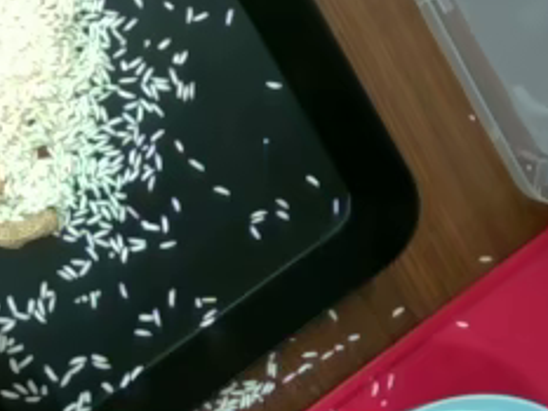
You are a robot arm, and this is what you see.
### How much more distant than point (78, 341) is point (393, 268) (inches)?
1.9

### Along the viewing direction, how far away is point (76, 313) (inches)?
11.7

### distance camera point (285, 327)
[inches]
12.2

### Distance of point (535, 78) from the lens (inches)?
13.1

### Can you tell if point (426, 362) is more than 10 inches away from the camera?
yes

### distance from camera to point (203, 111) (inches)?
12.2

